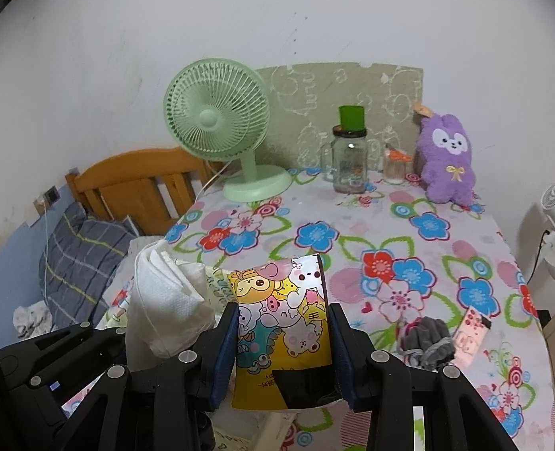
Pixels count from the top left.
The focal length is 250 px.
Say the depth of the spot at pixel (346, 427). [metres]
0.171 m

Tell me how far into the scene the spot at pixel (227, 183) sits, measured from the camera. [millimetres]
598 mm

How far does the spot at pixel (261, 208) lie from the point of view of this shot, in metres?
0.516 m

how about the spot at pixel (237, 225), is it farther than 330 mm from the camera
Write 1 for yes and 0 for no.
1

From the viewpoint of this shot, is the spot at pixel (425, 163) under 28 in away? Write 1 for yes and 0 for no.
1

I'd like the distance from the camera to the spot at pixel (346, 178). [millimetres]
489 mm

